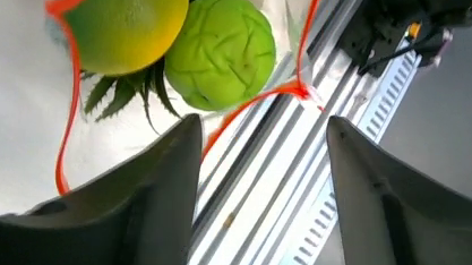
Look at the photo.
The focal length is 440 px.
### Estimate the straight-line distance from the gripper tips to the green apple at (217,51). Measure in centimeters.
~11.4 cm

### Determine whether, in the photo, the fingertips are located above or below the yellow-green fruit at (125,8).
below

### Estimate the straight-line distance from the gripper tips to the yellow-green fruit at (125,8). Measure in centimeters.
~11.7 cm

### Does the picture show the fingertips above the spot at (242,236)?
yes

